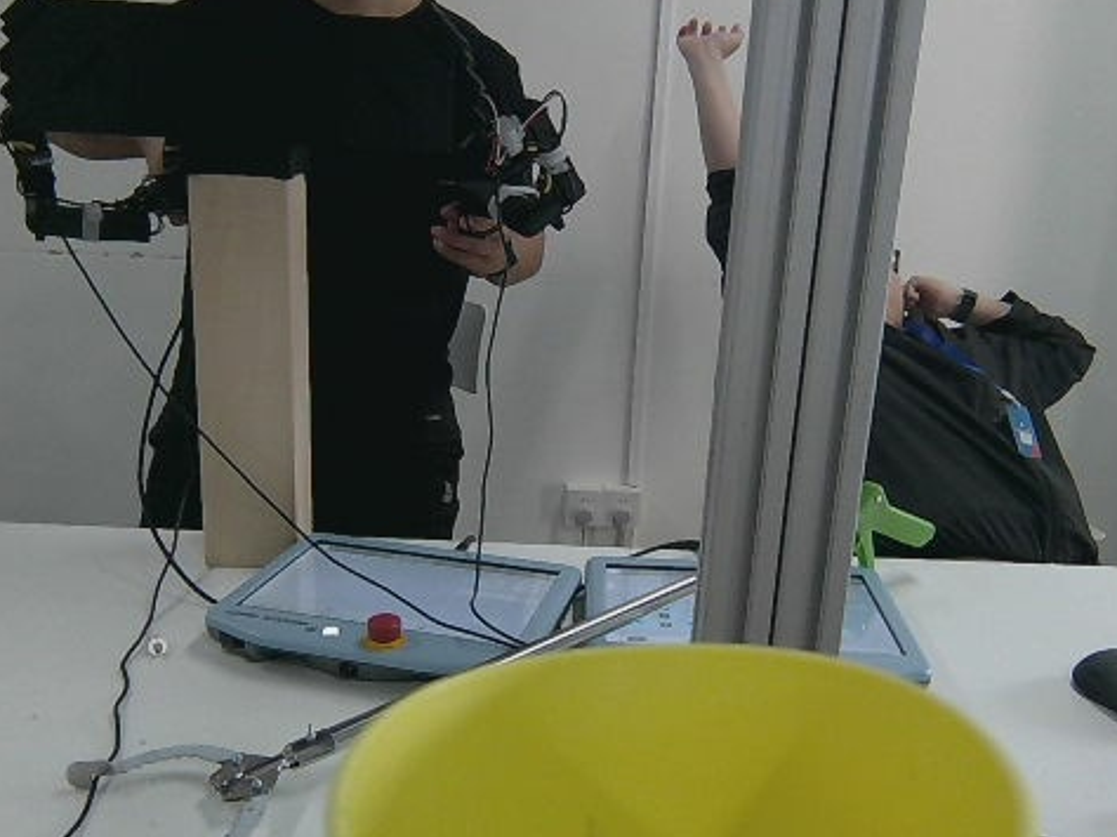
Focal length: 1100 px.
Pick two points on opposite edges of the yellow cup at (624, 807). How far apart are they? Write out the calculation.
Real size ≈ 6.4 cm
Endpoints: (333, 807), (1030, 807)
Size in the image = 1030 - 333 = 697 px
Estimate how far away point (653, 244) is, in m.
2.354
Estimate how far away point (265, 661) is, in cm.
94.3
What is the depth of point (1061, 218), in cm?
239.1
